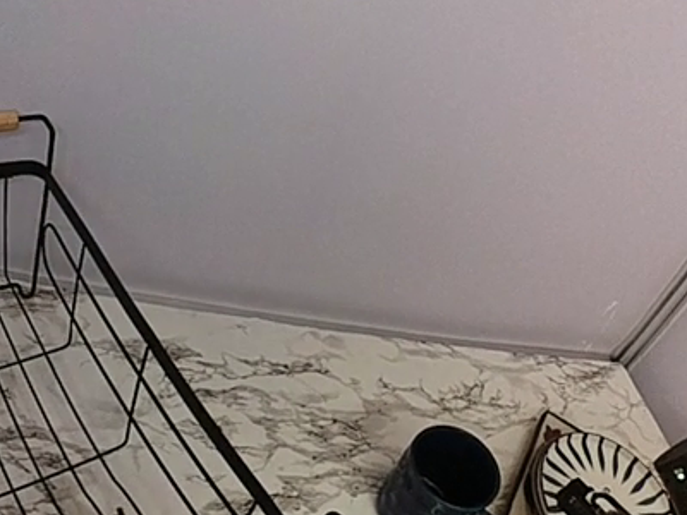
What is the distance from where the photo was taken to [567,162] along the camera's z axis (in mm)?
628

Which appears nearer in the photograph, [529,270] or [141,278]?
[141,278]

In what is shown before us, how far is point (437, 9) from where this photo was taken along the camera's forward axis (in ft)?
1.601

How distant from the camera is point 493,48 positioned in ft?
1.716

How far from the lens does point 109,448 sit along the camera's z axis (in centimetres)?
45.8

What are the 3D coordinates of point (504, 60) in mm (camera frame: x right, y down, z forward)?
(157, -193, 533)

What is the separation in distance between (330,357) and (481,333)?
0.250 m

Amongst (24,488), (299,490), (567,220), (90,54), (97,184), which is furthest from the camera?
(567,220)

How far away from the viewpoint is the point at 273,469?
1.661ft

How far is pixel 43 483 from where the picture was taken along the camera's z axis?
1.326 feet

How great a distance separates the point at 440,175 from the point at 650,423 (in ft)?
1.699

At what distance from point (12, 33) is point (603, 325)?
2.847ft

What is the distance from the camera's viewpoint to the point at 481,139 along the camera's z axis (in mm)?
589

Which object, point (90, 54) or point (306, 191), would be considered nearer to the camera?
point (90, 54)

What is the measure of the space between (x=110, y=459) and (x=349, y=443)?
0.770 feet

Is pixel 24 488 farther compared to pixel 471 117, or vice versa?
pixel 471 117

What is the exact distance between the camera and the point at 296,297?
680 mm

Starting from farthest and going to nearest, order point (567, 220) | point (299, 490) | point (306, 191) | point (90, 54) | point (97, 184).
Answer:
point (567, 220) > point (306, 191) > point (97, 184) > point (299, 490) > point (90, 54)

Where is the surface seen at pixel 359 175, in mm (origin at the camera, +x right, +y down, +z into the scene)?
(17, -84, 591)

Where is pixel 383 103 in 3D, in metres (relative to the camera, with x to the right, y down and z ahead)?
(0.038, -0.147, 0.542)

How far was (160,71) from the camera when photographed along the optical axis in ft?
1.574

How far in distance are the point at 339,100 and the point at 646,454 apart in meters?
0.630

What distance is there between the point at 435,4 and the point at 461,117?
0.411 feet
